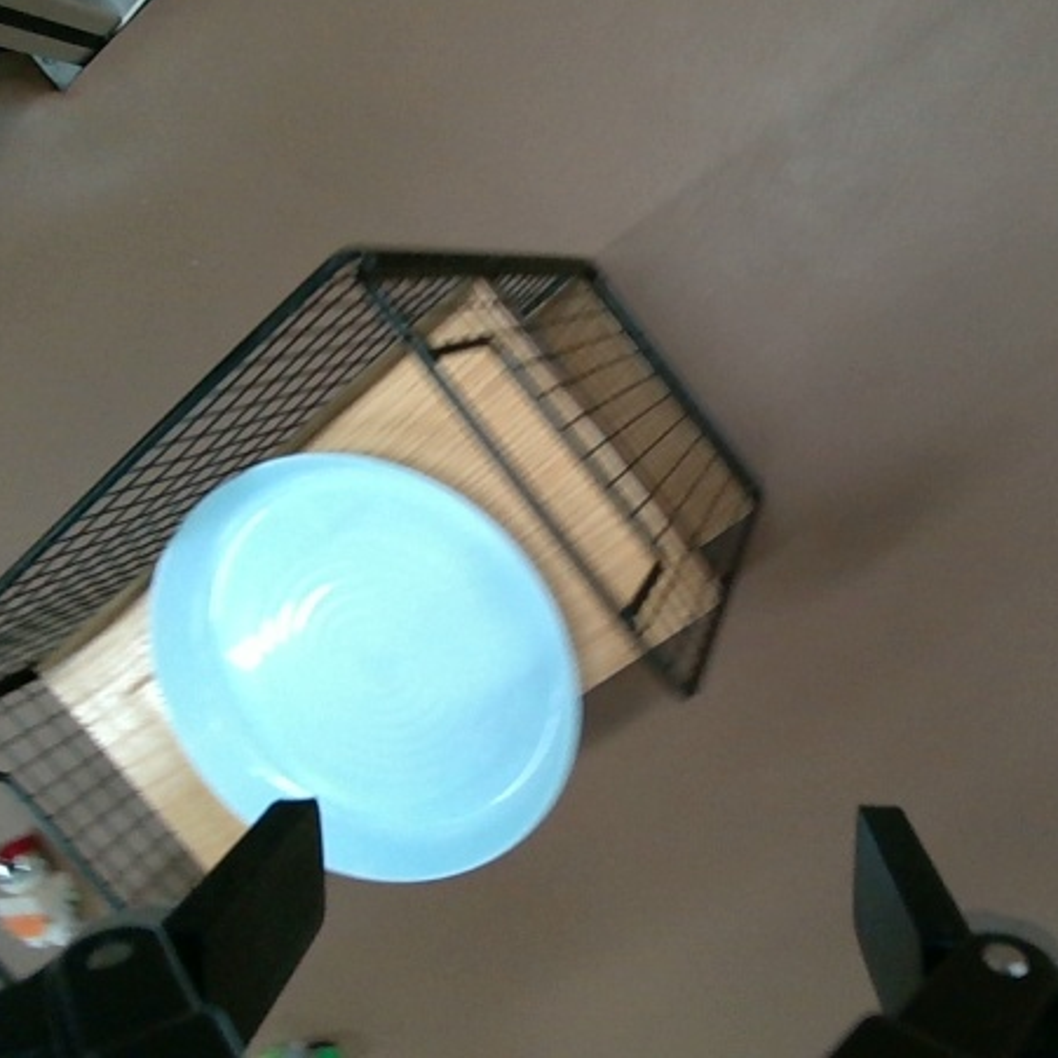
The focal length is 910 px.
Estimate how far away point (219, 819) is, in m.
0.39
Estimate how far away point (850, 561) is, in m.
0.49
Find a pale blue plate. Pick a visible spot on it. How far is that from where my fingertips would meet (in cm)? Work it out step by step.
Where the fingertips would meet: at (598, 829), depth ≈ 16.4 cm
Pale blue plate: at (362, 653), depth ≈ 32.6 cm
Forward = object depth − fingertip depth = 32.6 − 16.4 = 16.2 cm
Right of the fingertips ≈ -9.6 cm
Down from the fingertips ≈ -0.4 cm
Straight-line distance = √(forward² + right² + down²) = √(16.2² + (-9.6)² + (-0.4)²) = 18.8 cm
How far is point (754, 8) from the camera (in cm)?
43.3
